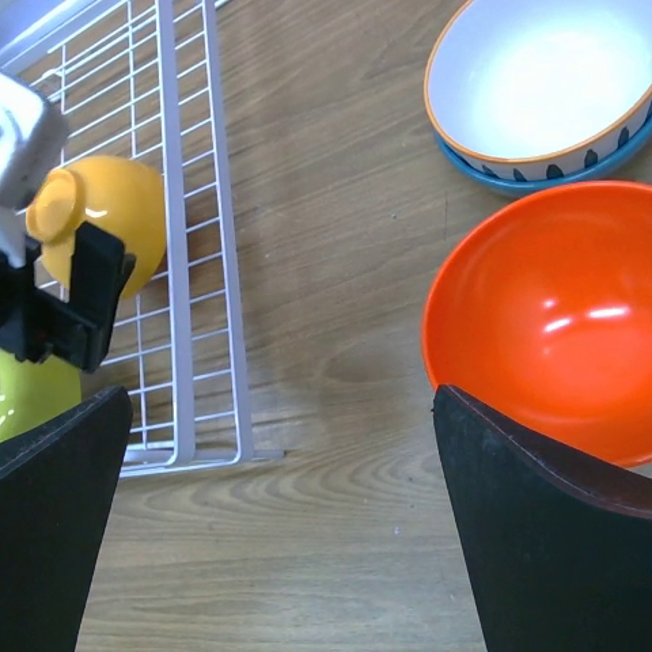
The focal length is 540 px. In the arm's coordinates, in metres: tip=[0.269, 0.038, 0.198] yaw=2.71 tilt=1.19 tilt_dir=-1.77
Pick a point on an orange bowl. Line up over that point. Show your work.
Orange bowl: pixel (579, 311)
Where the gripper would land: (453, 431)
Error right in the picture ≈ 0.074 m
Error up in the picture ≈ 0.048 m
Picture right, in the arm's axes = (cos(yaw), sin(yaw)) = (cos(2.71), sin(2.71)) = (-0.908, 0.418)
Picture up, in the arm's axes = (-sin(yaw), cos(yaw)) = (-0.418, -0.908)
Move = error right × picture right + error up × picture up = 0.074 × (-0.908, 0.418) + 0.048 × (-0.418, -0.908) = (-0.087, -0.013) m
Goal = tip + move = (0.269, 0.038) + (-0.087, -0.013) = (0.182, 0.025) m
Length of the move = √((-0.087)² + (-0.013)²) = 0.088 m
Lined up before moving (within 0.02 m)? 0.088 ≥ 0.02, so no
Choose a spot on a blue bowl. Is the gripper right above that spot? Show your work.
Blue bowl: pixel (601, 170)
Where the gripper would land: (453, 431)
Error right in the picture ≈ 0.092 m
Error up in the picture ≈ 0.116 m
Picture right, in the arm's axes = (cos(yaw), sin(yaw)) = (cos(2.71), sin(2.71)) = (-0.908, 0.418)
Picture up, in the arm's axes = (-sin(yaw), cos(yaw)) = (-0.418, -0.908)
Move = error right × picture right + error up × picture up = 0.092 × (-0.908, 0.418) + 0.116 × (-0.418, -0.908) = (-0.132, -0.067) m
Goal = tip + move = (0.269, 0.038) + (-0.132, -0.067) = (0.137, -0.029) m
Length of the move = √((-0.132)² + (-0.067)²) = 0.148 m
Lined up (within 0.02 m)? 0.148 ≥ 0.02, so no
